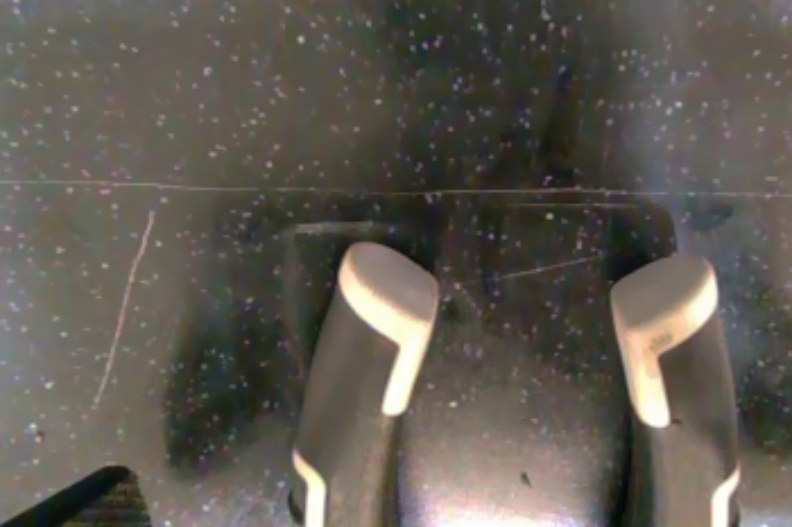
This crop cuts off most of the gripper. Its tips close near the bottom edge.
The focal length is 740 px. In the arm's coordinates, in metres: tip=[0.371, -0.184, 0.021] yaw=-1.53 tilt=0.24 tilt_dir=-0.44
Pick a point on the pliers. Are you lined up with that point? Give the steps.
Pliers: pixel (369, 433)
Where the gripper would land: (483, 478)
Offset right in the image ≈ -0.013 m
Offset up in the image ≈ 0.017 m
Image right, in the arm's axes = (cos(yaw), sin(yaw)) = (cos(-1.53), sin(-1.53)) = (0.041, -0.999)
Image up, in the arm's axes = (-sin(yaw), cos(yaw)) = (0.999, 0.041)
Move = offset right × image right + offset up × image up = -0.013 × (0.041, -0.999) + 0.017 × (0.999, 0.041) = (0.016, 0.014) m
Goal = tip + move = (0.371, -0.184) + (0.016, 0.014) = (0.387, -0.170) m
Distance to move = √(0.016² + 0.014²) = 0.021 m
Lined up (within 0.02 m)? 0.021 ≥ 0.02, so no
